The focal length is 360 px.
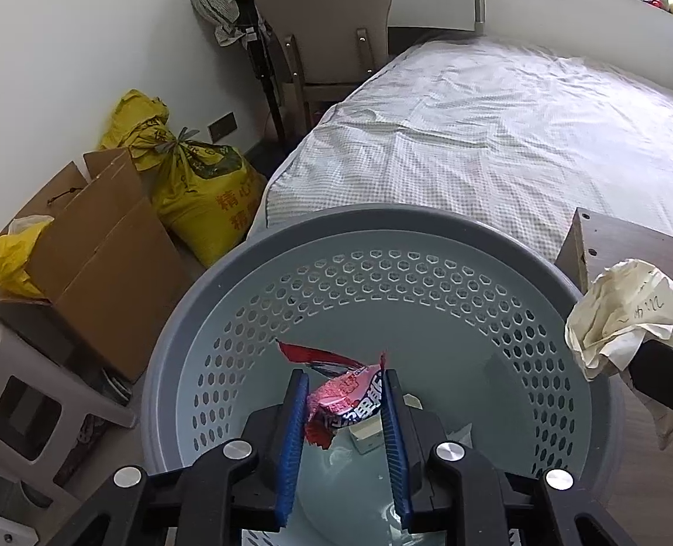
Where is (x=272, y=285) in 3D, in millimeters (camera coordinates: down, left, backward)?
(9, 47, -261)

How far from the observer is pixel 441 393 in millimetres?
339

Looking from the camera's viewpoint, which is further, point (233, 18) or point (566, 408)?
point (233, 18)

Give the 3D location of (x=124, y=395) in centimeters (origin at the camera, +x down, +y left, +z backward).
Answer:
(34.1, 61.7, -86.8)

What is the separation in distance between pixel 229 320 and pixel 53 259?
652 millimetres

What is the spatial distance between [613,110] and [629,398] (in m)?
0.905

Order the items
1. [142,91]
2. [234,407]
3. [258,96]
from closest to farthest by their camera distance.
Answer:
[234,407]
[142,91]
[258,96]

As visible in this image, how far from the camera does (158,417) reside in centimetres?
15.2

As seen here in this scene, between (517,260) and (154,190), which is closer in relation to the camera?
(517,260)

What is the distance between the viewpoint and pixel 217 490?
61mm

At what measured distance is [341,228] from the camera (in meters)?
0.262

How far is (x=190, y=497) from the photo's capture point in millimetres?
58

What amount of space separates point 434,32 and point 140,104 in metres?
1.155

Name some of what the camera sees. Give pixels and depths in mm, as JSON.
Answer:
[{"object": "round grey perforated basket", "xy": [459, 247], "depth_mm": 250}, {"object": "pink-and-red snack wrapper", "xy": [342, 396], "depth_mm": 102}, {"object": "cardboard box", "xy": [107, 258], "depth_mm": 768}, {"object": "bed", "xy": [517, 135], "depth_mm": 554}, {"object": "chair", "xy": [324, 20], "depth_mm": 972}]

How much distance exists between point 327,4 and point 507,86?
618 mm

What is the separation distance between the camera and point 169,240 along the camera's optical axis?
3.229ft

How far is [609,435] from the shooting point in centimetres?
12.3

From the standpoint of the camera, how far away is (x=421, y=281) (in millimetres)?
285
